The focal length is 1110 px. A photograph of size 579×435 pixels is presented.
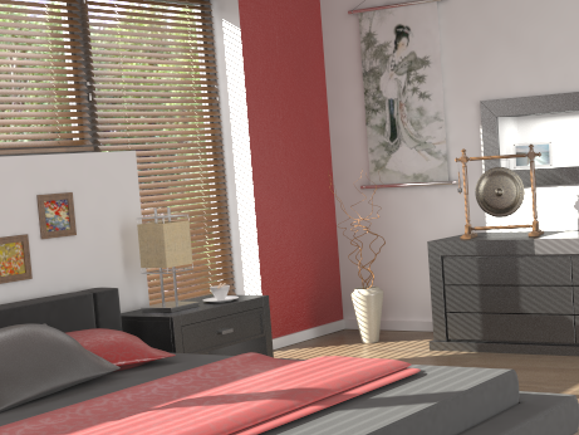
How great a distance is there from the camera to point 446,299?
6.06 meters

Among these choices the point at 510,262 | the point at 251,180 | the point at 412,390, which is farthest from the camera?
the point at 251,180

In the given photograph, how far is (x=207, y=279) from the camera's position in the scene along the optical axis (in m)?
6.45

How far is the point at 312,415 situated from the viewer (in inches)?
135

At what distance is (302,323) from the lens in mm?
6836

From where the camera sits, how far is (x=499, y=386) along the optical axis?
376 cm

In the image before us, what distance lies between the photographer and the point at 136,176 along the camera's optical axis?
5650 mm

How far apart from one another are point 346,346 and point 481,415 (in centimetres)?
286

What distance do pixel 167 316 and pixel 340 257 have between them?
2.14m

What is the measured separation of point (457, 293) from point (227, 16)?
2071mm

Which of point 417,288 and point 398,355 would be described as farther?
point 417,288

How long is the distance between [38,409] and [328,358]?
1.03 meters

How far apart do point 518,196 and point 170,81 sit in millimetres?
2017

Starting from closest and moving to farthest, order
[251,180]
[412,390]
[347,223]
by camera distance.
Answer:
[412,390] → [251,180] → [347,223]

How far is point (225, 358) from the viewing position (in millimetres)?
4334

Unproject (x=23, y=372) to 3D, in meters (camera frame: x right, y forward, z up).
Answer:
(-0.93, 4.04, -0.55)

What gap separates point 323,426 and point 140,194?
3.01 metres

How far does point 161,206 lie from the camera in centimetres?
616

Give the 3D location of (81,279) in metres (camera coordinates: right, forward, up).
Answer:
(-0.97, 5.35, -0.29)

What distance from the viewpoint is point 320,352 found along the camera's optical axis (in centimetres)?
635

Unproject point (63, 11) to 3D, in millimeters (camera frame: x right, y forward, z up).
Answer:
(-1121, 5768, 1025)

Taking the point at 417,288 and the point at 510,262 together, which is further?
the point at 417,288

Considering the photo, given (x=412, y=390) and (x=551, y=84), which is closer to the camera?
(x=412, y=390)
